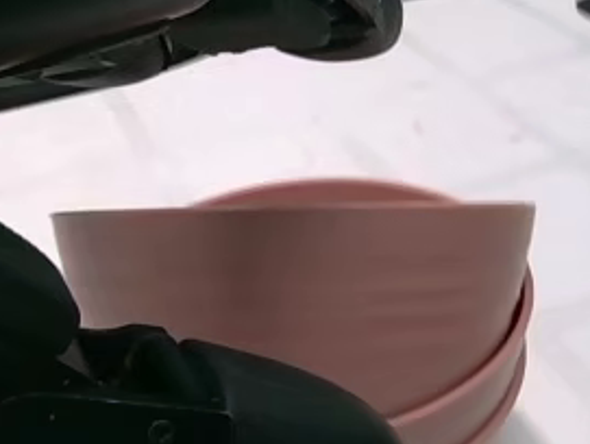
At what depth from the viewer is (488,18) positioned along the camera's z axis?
1.907 feet

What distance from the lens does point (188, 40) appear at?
0.396 feet

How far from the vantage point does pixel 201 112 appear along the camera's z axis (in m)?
0.474

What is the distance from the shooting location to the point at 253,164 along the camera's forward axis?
0.425 meters

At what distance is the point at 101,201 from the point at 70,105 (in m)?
0.105

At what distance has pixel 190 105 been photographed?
479mm

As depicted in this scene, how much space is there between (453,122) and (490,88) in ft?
0.156

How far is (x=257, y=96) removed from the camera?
0.488 metres

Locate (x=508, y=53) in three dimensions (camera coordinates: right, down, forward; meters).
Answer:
(0.129, -0.103, 0.533)

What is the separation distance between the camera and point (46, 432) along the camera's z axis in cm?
9.2

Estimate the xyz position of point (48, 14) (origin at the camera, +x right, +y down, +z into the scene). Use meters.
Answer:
(-0.021, -0.018, 0.072)

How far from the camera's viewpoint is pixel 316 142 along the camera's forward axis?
0.443 meters

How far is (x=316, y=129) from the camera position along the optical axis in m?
0.455

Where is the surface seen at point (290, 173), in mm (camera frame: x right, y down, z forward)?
(-3, -24, 419)
